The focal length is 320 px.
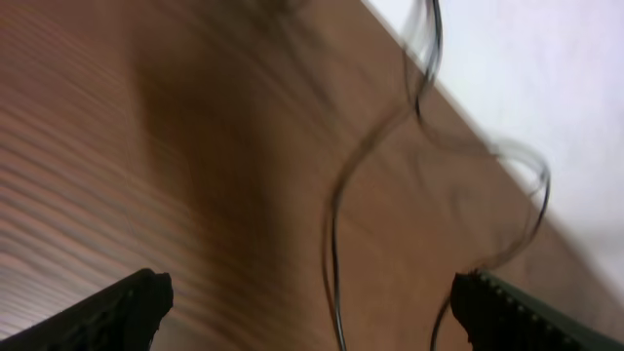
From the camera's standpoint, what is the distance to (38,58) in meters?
0.198

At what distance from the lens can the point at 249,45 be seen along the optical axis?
0.270m

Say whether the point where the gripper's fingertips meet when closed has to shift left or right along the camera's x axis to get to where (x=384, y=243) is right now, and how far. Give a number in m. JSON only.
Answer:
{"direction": "right", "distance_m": 0.075}

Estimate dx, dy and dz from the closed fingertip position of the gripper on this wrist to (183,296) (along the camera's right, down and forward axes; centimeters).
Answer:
(-9.6, 5.6, 13.8)

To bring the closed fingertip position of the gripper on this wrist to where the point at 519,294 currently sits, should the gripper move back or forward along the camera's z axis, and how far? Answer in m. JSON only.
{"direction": "back", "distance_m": 0.019}

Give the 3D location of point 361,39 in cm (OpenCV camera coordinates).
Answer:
(4.9, -14.3, 33.2)

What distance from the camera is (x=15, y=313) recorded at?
18.7cm

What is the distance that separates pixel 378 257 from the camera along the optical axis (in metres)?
0.329

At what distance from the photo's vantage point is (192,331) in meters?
0.235

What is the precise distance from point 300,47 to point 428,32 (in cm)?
14.4

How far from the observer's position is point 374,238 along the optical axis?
0.327m

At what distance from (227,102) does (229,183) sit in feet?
0.216

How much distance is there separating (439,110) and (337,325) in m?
0.272

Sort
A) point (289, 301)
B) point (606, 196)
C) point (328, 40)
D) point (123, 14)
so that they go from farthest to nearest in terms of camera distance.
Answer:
point (606, 196), point (328, 40), point (289, 301), point (123, 14)

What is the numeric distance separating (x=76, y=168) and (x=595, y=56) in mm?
423

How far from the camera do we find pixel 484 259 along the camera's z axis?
419 millimetres

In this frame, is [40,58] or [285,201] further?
[285,201]

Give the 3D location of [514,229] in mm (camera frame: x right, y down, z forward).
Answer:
(292, 79, 459)

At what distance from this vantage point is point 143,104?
0.227m

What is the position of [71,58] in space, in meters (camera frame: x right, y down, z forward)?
(-0.160, -0.078, 0.207)

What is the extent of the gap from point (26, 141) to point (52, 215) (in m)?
0.048

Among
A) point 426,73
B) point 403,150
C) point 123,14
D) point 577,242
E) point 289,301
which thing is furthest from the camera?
point 577,242

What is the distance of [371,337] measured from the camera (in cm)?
31.9

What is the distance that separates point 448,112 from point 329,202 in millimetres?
210

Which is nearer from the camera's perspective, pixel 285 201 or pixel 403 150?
pixel 285 201

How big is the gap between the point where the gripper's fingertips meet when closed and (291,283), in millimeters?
193

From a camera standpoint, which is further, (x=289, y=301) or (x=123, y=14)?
(x=289, y=301)
